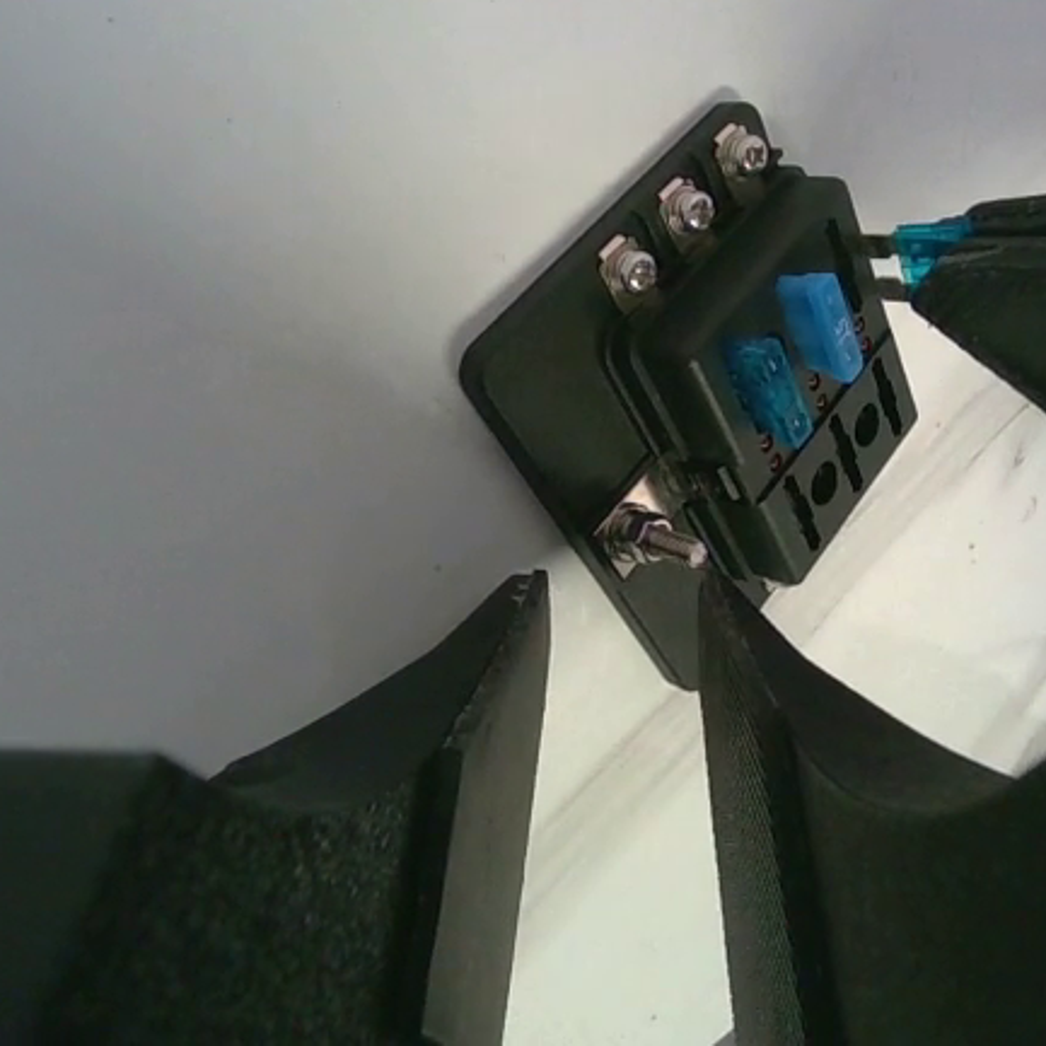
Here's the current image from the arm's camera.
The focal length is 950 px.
Report the longest visible dimension of the blue fuse at [810, 298]. In inches, please. 0.7
How far is the blue fuse at [810, 298] from me, looking through this camera in inches? 5.7
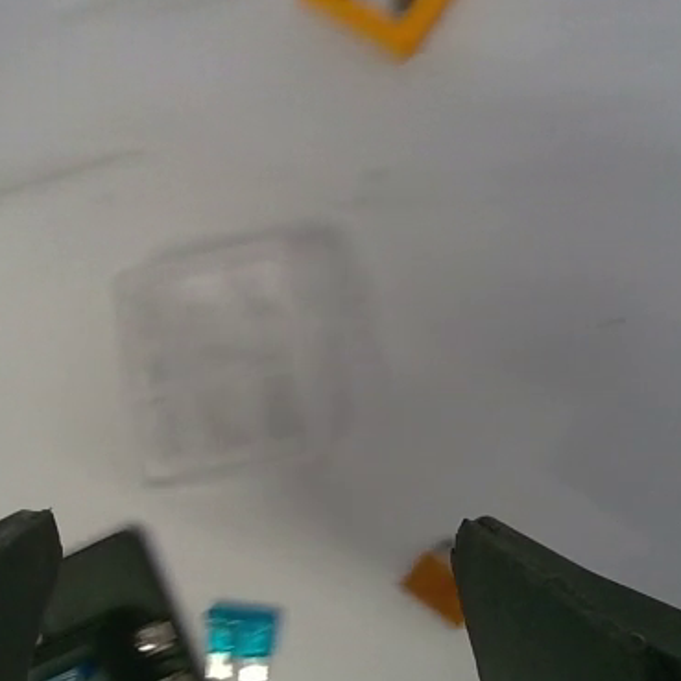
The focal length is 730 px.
How far is the small blue fuse at [240, 630] from me, looking through this camera in inches? 7.8
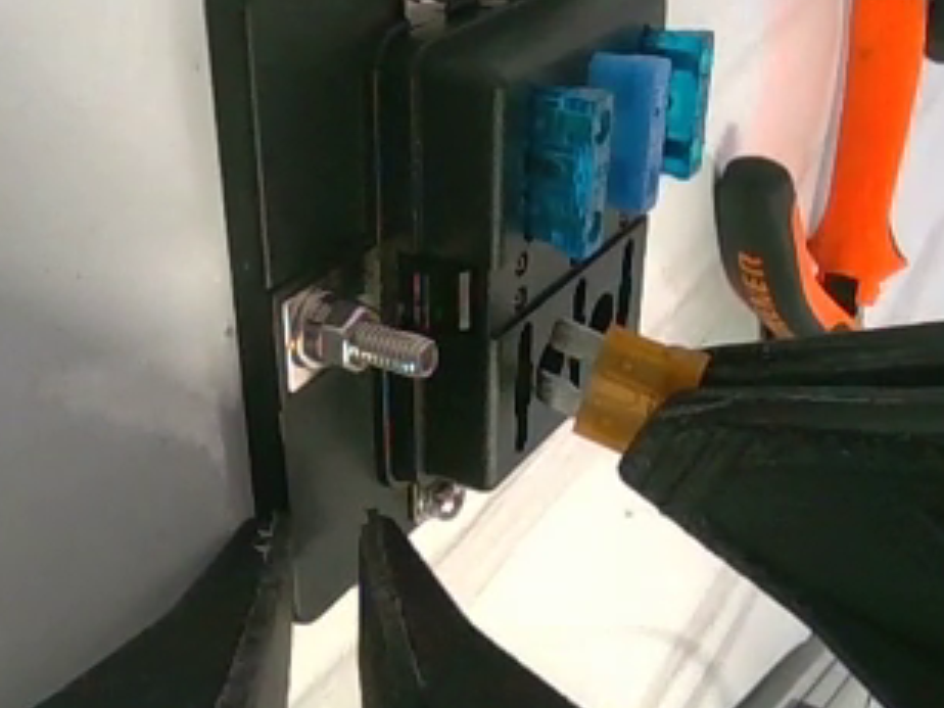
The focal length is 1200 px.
How far is the blue fuse at [571, 133] from me, looking through this camera in inches? 5.3
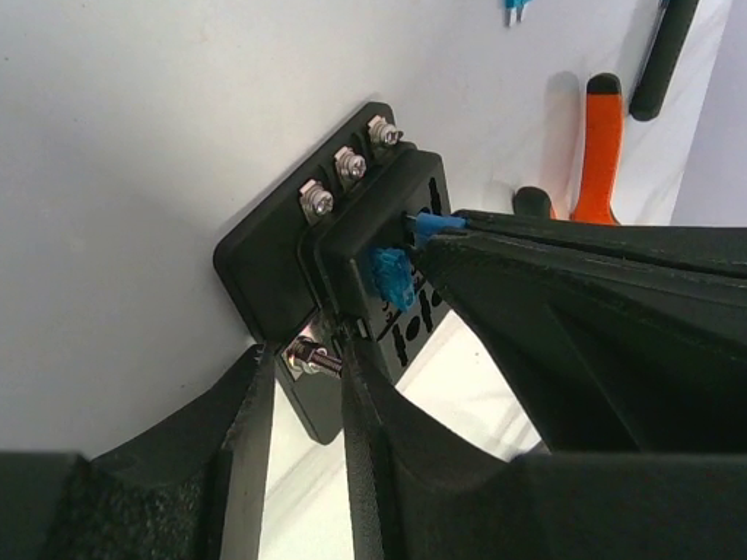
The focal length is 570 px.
How far is the blue fuse at [391, 270] from me, looking through this camera in inches? 5.7
